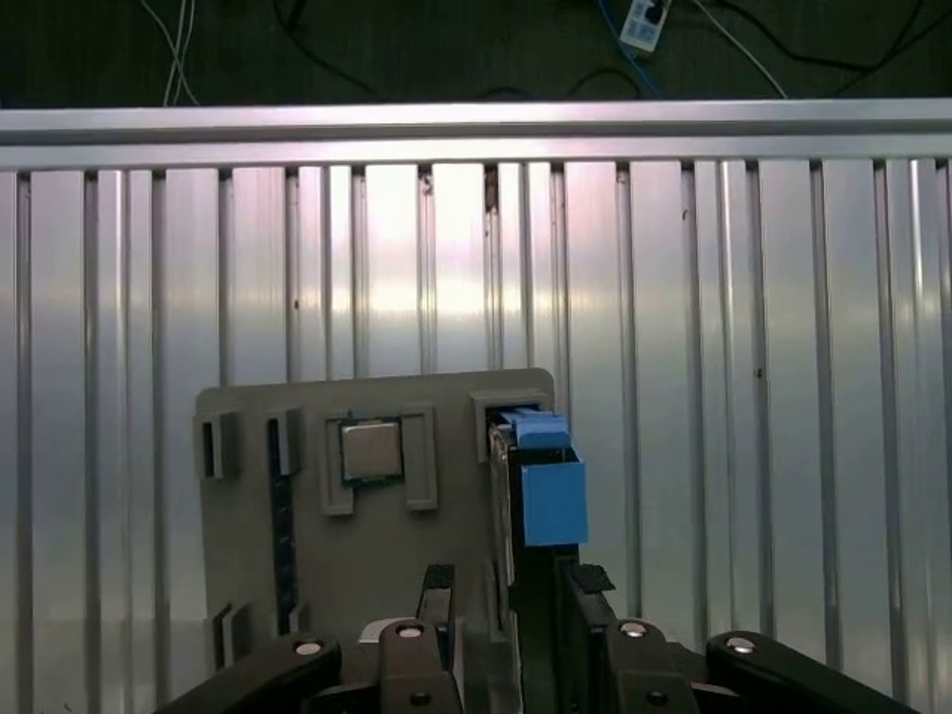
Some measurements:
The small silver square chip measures 3.3cm across.
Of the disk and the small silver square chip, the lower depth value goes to the disk.
